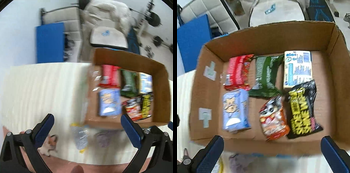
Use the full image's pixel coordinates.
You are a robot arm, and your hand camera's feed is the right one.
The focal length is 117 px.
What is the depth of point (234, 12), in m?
1.239
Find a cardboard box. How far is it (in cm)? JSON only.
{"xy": [344, 80], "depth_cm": 18.8}
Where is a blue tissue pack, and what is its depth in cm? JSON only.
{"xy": [234, 110], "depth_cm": 25.9}
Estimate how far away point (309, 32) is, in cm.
21.5
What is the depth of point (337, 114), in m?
0.231
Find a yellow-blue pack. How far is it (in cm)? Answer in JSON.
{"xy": [297, 68], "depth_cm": 23.0}
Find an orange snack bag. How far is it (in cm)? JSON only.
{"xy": [273, 119], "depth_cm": 23.1}
